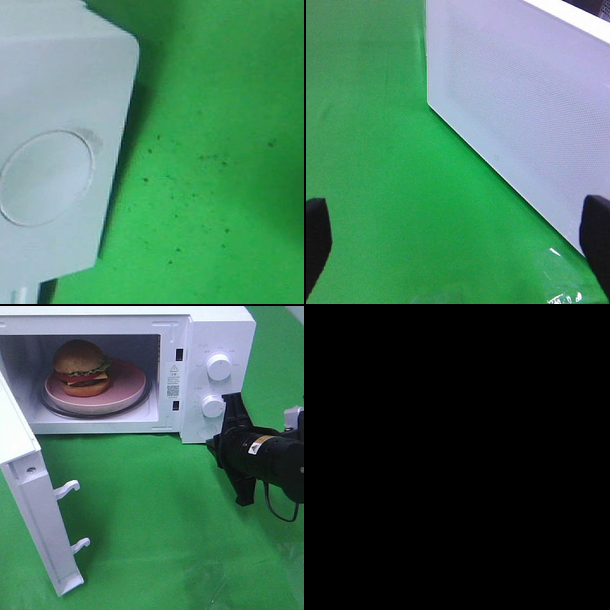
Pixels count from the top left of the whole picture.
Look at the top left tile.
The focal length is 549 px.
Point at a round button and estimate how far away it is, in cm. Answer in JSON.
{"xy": [43, 180], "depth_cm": 16.9}
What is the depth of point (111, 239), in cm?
21.8
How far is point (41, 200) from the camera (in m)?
0.173
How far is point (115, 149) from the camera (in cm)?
17.7
